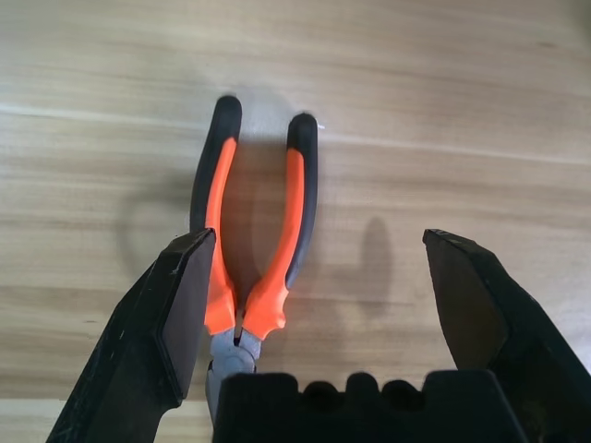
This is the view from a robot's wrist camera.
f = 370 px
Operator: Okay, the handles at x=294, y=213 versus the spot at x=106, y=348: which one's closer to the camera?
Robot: the spot at x=106, y=348
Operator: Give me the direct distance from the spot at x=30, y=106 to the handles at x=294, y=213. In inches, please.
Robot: 4.9 inches
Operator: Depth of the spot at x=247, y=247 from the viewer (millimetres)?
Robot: 173 millimetres
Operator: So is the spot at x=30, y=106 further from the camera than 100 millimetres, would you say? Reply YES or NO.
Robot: YES
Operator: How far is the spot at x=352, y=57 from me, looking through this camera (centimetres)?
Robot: 16.6 centimetres
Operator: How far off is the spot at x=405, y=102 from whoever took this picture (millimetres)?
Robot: 170 millimetres
